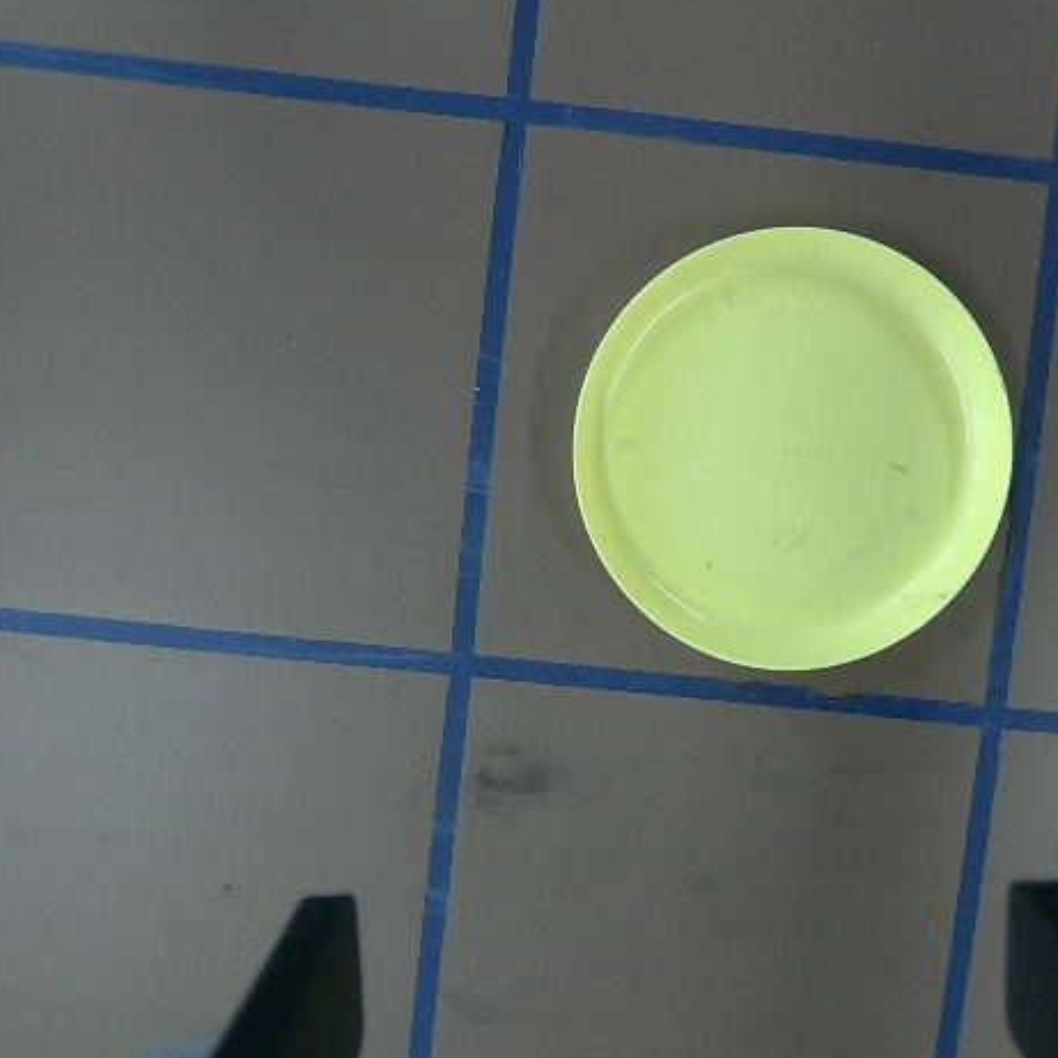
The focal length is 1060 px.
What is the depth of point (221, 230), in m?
0.448
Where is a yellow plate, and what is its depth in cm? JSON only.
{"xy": [792, 441], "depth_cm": 45.8}
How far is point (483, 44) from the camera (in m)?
0.445
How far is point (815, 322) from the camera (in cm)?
45.4
